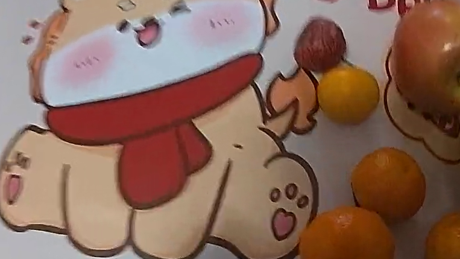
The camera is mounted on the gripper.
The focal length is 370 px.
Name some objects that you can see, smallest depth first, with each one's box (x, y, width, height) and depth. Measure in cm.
1. orange citrus fruit: [351, 147, 75, 75]; 17.9 cm
2. orange citrus fruit: [317, 63, 63, 61]; 19.7 cm
3. dark red fruit: [294, 17, 53, 55]; 20.5 cm

